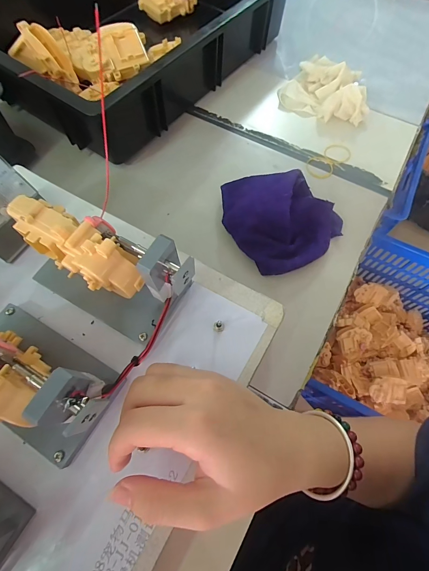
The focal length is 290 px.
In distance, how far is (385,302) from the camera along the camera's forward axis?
2.964ft

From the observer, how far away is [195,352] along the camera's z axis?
0.237m

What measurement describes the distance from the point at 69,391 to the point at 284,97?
50.0 cm

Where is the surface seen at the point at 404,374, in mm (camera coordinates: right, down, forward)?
(513, 241, 787)

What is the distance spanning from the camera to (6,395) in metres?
0.155

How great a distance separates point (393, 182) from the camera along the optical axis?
390 millimetres

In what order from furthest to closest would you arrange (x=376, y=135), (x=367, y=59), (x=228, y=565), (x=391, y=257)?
(x=391, y=257), (x=367, y=59), (x=376, y=135), (x=228, y=565)

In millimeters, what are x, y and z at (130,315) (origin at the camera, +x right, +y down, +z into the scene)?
(-68, 25, 237)

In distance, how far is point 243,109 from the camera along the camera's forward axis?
0.471m

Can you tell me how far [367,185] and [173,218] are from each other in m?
0.260

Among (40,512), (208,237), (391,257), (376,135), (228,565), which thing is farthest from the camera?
(391,257)

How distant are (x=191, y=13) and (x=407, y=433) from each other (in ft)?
2.416

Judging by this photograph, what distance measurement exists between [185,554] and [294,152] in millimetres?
466

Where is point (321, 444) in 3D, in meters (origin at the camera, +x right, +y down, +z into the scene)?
(0.073, 0.109, 0.200)

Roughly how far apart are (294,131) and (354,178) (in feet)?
0.382

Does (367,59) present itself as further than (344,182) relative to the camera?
Yes

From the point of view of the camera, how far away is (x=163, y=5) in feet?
1.675

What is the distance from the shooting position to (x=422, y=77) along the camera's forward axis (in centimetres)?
48.2

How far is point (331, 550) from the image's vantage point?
0.839 feet

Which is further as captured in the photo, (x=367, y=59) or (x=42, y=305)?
(x=367, y=59)

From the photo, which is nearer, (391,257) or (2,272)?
(2,272)

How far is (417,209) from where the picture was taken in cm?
119.2

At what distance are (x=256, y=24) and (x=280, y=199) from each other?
0.350 meters
